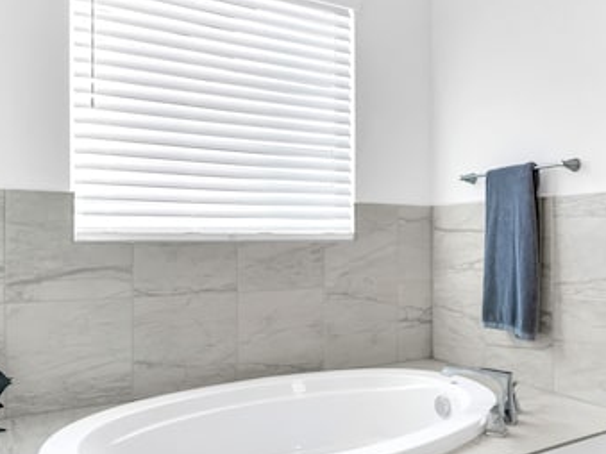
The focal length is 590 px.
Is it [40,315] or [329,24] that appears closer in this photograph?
[40,315]

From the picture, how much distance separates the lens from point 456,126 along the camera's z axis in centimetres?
276

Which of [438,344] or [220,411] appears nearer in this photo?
[220,411]

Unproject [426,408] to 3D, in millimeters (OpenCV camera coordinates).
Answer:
(499, 732, 2306)

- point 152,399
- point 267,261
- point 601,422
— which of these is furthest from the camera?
point 267,261

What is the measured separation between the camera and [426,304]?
114 inches

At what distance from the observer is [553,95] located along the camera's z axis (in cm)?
224

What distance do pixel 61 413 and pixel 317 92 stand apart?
1636 mm

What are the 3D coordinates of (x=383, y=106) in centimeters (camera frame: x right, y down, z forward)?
(40, -58, 286)

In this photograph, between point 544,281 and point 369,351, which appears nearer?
point 544,281

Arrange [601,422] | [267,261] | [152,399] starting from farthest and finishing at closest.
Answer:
[267,261] > [152,399] > [601,422]

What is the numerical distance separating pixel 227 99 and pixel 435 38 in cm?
112

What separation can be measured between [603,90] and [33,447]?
86.9 inches

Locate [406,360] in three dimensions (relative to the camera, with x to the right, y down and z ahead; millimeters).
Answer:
(516, 658, 2852)

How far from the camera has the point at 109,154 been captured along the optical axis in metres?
2.37

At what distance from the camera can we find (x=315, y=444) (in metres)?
2.33

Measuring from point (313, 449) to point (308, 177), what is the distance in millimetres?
1160

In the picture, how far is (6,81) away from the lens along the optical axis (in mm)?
2269

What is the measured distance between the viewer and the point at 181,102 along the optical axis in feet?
8.12

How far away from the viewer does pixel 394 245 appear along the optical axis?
2.84 meters

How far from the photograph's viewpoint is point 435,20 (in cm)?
295

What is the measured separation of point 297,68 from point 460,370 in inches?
58.6

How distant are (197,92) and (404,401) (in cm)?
150
